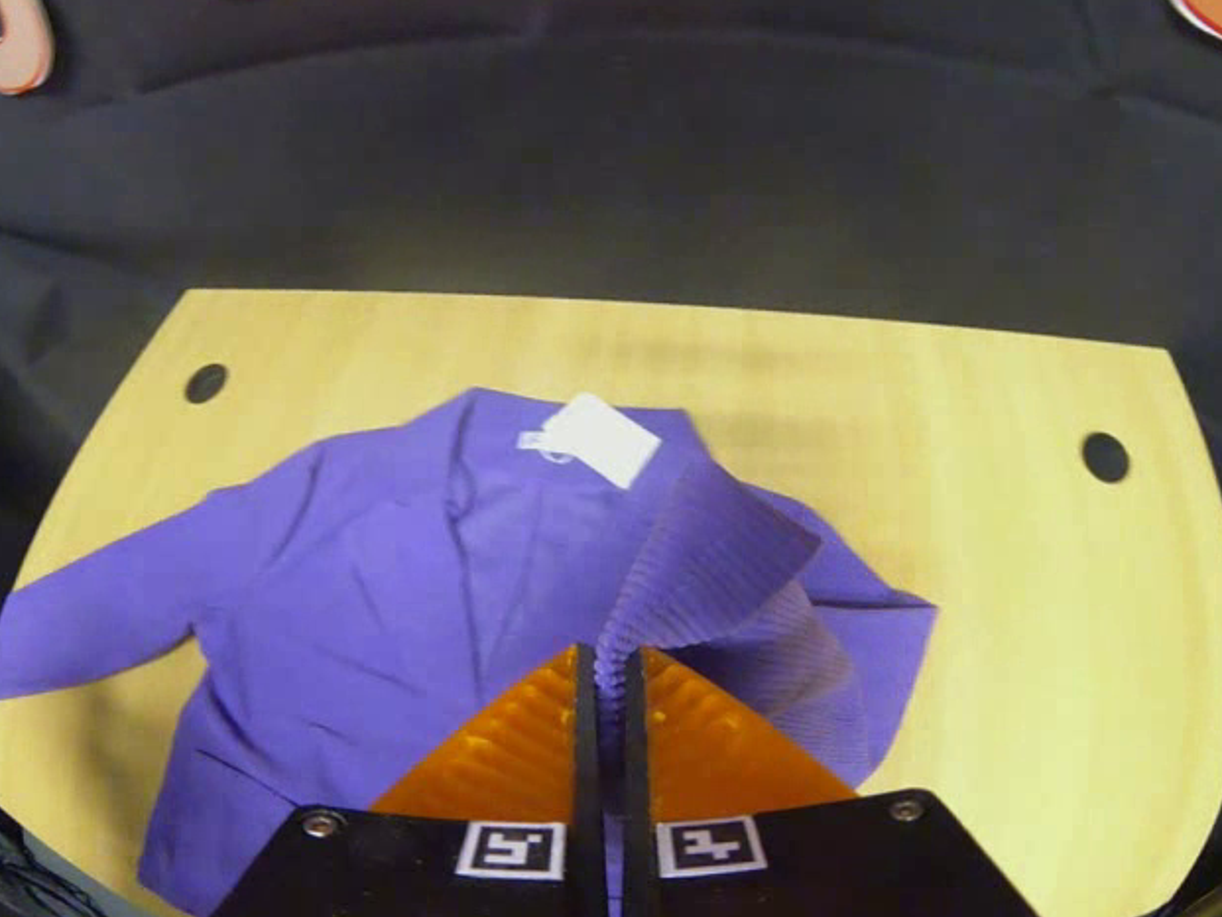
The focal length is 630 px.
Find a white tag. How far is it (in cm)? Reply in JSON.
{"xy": [599, 439], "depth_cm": 46.5}
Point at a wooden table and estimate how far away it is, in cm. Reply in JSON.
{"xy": [1018, 605], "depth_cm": 34.6}
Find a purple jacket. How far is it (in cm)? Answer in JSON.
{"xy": [368, 605], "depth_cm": 37.9}
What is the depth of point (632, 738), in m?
0.099
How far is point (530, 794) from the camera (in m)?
0.081
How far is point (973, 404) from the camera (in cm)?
46.4
